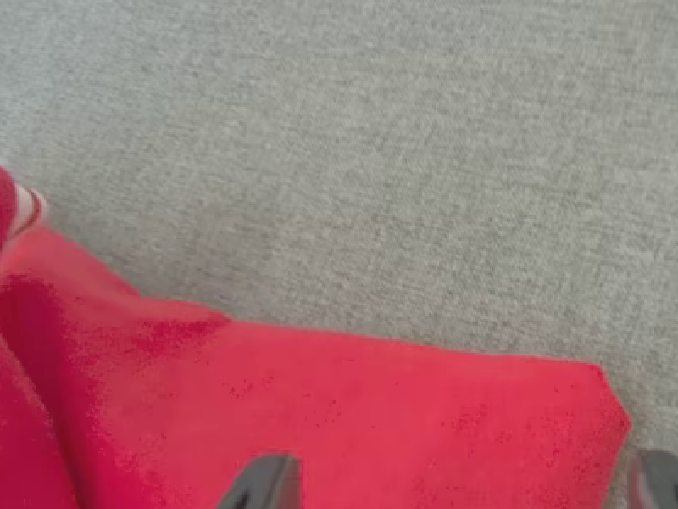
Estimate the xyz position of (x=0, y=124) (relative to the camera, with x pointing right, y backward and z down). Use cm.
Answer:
(-9.5, -26.7, -3.6)

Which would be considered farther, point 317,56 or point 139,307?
point 317,56

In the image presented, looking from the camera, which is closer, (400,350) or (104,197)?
(400,350)

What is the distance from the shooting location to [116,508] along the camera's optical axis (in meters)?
0.165

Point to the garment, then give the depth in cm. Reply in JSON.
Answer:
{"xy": [424, 406], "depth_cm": 15.3}

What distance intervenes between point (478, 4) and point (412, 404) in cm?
9.8

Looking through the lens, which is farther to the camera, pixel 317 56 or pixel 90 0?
pixel 90 0

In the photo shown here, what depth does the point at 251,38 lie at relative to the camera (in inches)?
9.11

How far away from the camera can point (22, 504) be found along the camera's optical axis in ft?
0.467

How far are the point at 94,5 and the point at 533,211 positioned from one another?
0.161 meters

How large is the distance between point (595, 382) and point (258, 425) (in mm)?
66

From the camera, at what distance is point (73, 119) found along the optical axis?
252 millimetres

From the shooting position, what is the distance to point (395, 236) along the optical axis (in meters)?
0.182

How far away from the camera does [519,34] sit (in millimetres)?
190

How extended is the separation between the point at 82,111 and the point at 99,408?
10.5 cm

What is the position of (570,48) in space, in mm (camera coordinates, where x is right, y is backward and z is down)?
(50, -182, -44)

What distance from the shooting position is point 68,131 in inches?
9.84

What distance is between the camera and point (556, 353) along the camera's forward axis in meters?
0.153
